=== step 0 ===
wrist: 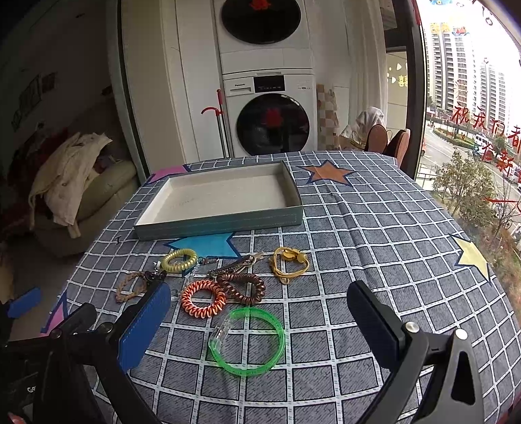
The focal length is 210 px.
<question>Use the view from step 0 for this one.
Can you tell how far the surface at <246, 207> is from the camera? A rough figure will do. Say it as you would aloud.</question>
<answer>three hundred eighty-six millimetres</answer>
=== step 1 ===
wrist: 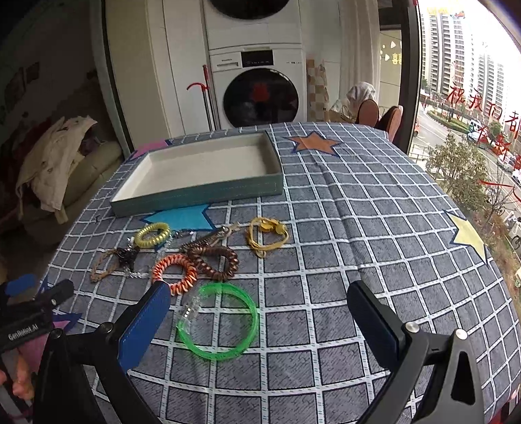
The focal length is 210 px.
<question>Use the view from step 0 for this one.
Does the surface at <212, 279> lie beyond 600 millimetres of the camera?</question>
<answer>no</answer>
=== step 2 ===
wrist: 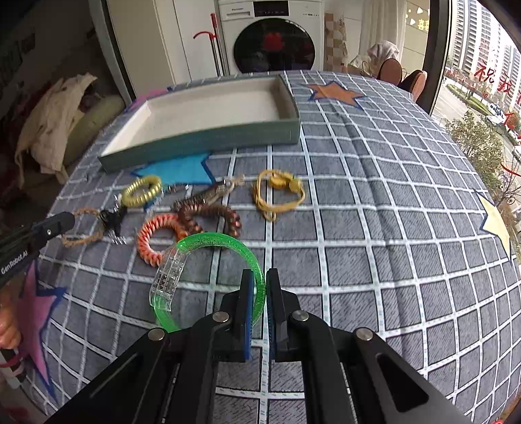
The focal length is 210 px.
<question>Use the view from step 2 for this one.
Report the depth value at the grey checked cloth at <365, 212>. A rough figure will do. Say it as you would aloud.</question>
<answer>one hundred seventy-nine millimetres</answer>
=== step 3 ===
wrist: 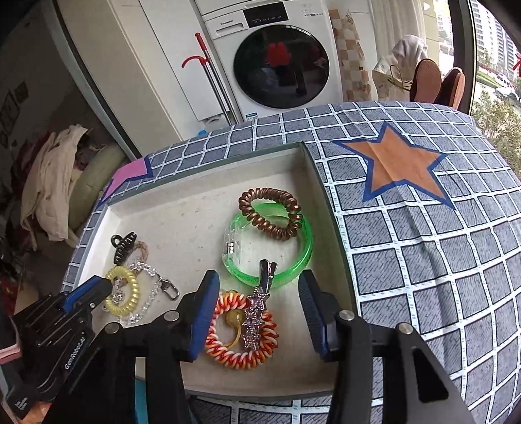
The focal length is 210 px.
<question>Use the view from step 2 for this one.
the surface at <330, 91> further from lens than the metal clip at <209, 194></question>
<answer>yes</answer>
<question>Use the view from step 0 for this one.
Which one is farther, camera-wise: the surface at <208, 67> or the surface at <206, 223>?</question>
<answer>the surface at <208, 67></answer>
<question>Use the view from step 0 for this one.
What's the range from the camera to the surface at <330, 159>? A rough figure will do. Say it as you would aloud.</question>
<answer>five hundred sixty-one millimetres</answer>
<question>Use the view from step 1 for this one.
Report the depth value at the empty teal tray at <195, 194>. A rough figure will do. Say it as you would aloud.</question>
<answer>two hundred ninety-three millimetres</answer>
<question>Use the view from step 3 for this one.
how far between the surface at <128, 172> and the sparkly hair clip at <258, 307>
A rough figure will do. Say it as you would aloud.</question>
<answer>four hundred nine millimetres</answer>
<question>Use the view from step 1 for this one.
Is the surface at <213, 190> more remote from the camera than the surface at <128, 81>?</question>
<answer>no</answer>
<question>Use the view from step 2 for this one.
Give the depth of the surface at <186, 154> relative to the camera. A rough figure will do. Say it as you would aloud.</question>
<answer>two hundred fifty millimetres</answer>
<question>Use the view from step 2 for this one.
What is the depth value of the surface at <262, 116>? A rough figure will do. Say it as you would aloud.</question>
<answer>two hundred ninety-four millimetres</answer>
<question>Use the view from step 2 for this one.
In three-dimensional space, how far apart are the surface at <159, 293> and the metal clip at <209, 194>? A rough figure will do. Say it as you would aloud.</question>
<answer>one hundred eight millimetres</answer>
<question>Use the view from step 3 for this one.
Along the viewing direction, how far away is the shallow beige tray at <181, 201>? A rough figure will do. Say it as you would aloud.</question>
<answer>two hundred forty-four millimetres</answer>
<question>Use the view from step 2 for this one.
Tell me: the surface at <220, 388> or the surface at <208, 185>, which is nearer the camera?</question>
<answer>the surface at <220, 388></answer>
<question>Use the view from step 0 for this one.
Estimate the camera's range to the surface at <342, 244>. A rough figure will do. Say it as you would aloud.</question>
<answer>two hundred eighty-four millimetres</answer>
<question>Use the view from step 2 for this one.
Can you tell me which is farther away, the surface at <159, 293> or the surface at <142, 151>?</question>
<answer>the surface at <142, 151></answer>
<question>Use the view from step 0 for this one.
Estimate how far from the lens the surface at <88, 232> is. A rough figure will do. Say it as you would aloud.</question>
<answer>nine hundred thirteen millimetres</answer>
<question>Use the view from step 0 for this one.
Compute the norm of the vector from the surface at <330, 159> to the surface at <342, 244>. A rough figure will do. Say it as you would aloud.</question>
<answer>three hundred fifty millimetres</answer>
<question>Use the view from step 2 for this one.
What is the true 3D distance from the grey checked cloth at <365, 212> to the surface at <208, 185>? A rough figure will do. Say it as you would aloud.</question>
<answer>one hundred sixty-one millimetres</answer>
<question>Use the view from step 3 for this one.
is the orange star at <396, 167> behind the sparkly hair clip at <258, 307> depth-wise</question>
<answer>yes</answer>
